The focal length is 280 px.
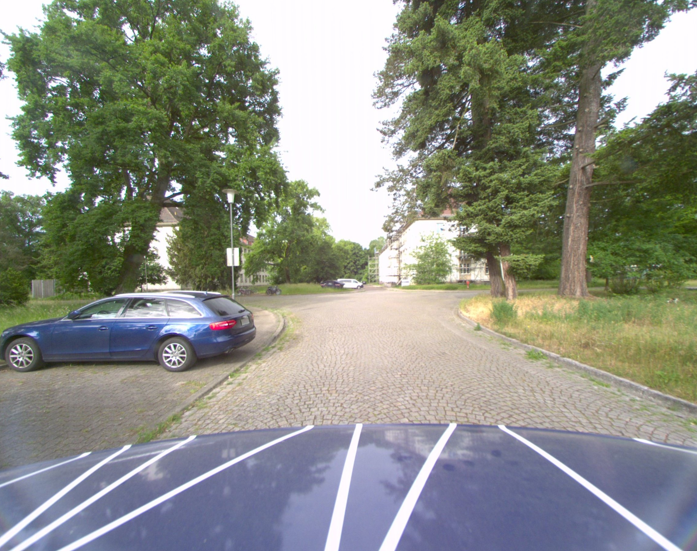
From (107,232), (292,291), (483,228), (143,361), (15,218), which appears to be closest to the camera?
(143,361)

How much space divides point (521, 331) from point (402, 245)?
5063cm

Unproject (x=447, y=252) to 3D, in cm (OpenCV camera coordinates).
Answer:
(1415, -330, 3883)

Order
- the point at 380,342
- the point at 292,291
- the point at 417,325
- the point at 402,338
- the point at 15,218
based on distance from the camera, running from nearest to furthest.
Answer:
the point at 380,342, the point at 402,338, the point at 417,325, the point at 292,291, the point at 15,218

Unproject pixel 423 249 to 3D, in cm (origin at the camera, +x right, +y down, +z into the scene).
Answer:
(1288, -437, 4724)

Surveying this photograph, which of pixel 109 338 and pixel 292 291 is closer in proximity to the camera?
pixel 109 338

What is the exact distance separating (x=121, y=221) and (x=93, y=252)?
280 centimetres

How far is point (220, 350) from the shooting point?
5078mm

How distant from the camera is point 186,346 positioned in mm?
5019

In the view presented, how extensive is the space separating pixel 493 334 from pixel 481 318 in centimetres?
263

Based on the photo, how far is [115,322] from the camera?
5.16 m

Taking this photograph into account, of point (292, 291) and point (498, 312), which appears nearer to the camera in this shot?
point (498, 312)

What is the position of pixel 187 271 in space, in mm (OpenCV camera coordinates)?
(-21117, -453, 37696)

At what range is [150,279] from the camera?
125ft

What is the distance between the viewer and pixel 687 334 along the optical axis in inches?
196

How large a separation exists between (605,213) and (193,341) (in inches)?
784

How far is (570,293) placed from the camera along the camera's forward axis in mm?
11872

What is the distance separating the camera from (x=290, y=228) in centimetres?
5301

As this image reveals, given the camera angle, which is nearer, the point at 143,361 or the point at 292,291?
the point at 143,361

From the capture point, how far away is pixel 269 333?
9128 millimetres

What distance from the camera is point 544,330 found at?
6.90 m

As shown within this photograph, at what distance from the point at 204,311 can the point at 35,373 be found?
3.21 meters

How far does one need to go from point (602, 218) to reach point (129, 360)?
20807 millimetres
